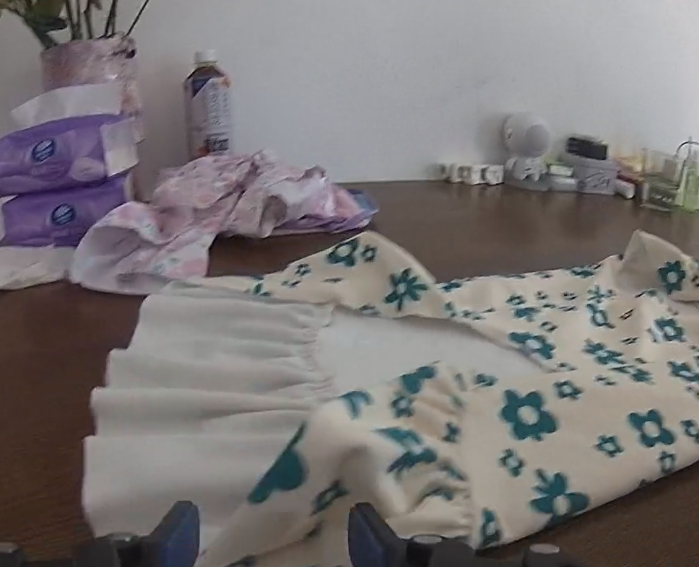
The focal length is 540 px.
Please tell me the depth of the spot at pixel (10, 507) as seen from the camera. Answer in metres.
Answer: around 0.190 meters
which is deeper the spot at pixel (669, 38) or the spot at pixel (201, 435)
Answer: the spot at pixel (669, 38)
Tell me the distance between the camera and the spot at pixel (398, 41). Answer in metres.
Answer: around 0.799 meters
Between the spot at pixel (637, 335) and the spot at pixel (499, 172), which is further from where the shot was taken?
Answer: the spot at pixel (499, 172)
Estimate depth: the spot at pixel (490, 45). Answer in metres.
Answer: around 0.849 meters
Please determine how far apart the spot at pixel (669, 38) and the spot at pixel (499, 172) are. Answer in metres.
Answer: around 0.606 meters
